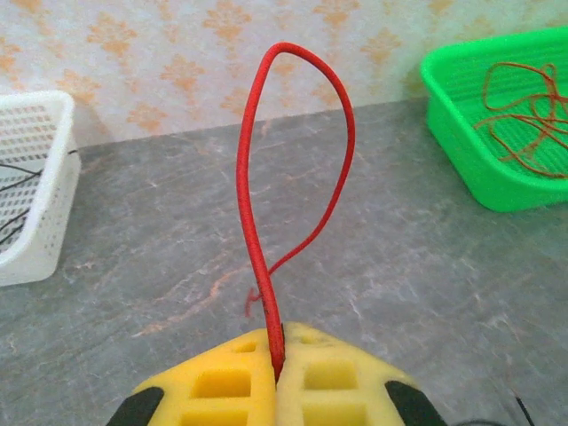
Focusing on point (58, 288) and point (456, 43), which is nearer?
point (58, 288)

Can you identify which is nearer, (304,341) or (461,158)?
(304,341)

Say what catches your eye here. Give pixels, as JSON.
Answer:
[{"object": "thin red wire", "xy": [248, 226]}]

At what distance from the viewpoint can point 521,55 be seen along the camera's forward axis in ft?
1.667

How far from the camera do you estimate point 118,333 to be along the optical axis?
1.245ft

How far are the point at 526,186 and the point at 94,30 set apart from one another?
0.519 metres

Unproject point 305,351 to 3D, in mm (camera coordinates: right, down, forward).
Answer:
(6, 29, 74)

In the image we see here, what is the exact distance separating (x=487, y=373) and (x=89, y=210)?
20.14 inches

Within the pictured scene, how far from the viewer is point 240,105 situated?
1.766 feet

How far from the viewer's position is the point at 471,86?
528mm

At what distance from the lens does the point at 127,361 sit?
362 mm

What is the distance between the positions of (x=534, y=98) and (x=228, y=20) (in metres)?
0.494

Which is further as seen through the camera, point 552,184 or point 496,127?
point 496,127

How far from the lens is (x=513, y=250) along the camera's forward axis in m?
0.415

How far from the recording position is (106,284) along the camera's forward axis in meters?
0.413

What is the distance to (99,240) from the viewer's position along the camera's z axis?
1.467 feet

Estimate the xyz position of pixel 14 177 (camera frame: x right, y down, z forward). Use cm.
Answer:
(-38.7, -5.2, 50.4)

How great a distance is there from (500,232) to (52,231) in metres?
0.541
